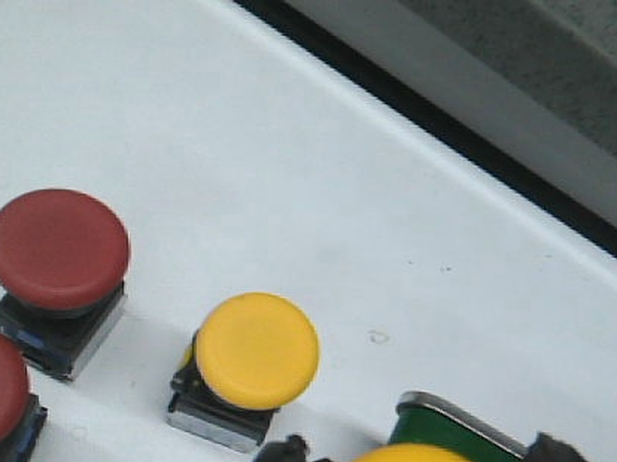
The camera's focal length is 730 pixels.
**If a horizontal line sweeps down the photo from its top edge, which would it touch first, the yellow button near (257, 343) or the red button near (58, 246)?**
The red button.

**Which direction, right or left in the image, do you nudge the yellow button near (257, 343) to move it farther from the red button near (58, 246)?**
Right.

**Which horizontal direction in the image must a gripper holding the red button near (58, 246) go to deliver it to the yellow button near (257, 343), right or left?**
Right.

